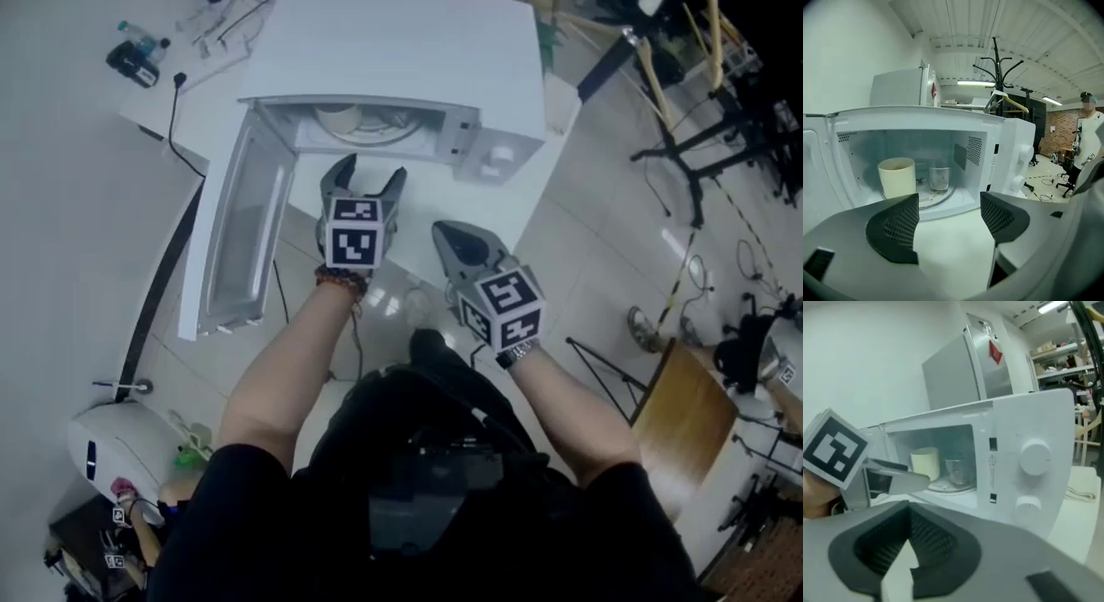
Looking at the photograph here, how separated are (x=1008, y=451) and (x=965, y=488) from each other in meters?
0.19

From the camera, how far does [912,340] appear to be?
0.89 meters

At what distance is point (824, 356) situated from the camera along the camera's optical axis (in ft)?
1.47

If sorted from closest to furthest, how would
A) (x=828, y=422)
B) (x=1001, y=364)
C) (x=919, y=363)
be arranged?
(x=828, y=422) → (x=1001, y=364) → (x=919, y=363)

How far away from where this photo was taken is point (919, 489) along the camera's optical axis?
0.19m

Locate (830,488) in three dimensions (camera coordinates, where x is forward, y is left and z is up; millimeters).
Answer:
(93, 129, -48)

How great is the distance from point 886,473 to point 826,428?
9.1 centimetres

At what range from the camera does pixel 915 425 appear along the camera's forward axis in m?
0.28

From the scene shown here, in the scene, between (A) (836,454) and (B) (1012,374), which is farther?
(B) (1012,374)

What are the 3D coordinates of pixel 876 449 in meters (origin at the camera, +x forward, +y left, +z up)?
(0.336, 0.230, 0.002)

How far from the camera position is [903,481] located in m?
0.17

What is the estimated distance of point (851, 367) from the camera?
61.8 centimetres

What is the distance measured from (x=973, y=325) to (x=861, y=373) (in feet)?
4.51

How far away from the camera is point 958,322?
3.534 ft

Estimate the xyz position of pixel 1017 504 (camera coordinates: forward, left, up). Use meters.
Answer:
(0.185, -0.095, -0.076)

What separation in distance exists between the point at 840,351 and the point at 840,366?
144 mm

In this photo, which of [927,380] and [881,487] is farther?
[927,380]

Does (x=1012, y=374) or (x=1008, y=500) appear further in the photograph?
(x=1012, y=374)

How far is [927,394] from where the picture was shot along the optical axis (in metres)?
1.03

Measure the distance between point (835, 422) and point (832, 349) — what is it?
3.815 feet

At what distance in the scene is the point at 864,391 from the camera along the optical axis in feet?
2.38

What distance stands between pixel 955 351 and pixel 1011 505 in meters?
0.88

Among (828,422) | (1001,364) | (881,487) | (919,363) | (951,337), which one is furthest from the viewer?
(951,337)
